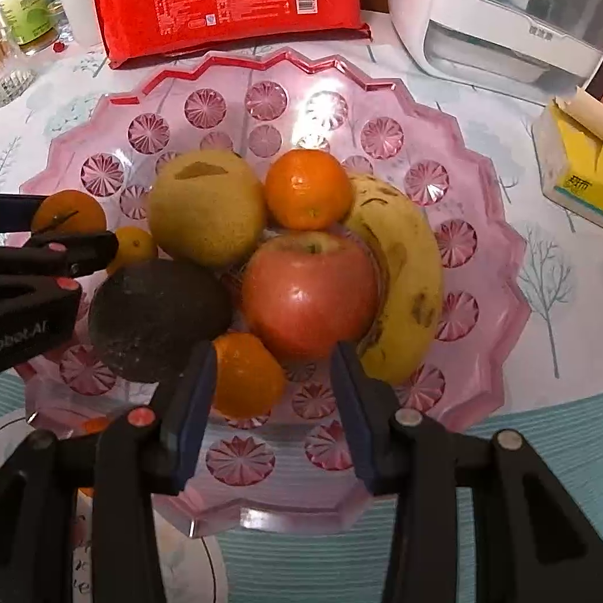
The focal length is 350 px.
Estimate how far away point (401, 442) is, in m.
0.069
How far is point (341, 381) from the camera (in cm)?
9.9
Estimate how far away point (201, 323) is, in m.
0.147
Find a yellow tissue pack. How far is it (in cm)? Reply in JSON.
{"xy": [570, 180], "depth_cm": 21.8}
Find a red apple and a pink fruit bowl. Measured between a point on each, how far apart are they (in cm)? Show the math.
Red apple: at (308, 284), depth ≈ 15.2 cm
Pink fruit bowl: at (279, 471), depth ≈ 12.4 cm
Gap across the image ≈ 7.6 cm
Depth gap = 15.2 - 12.4 = 2.8 cm
Distance = sqrt(gap across the image^2 + depth gap^2) = sqrt(7.6^2 + 2.8^2) = 8.1 cm
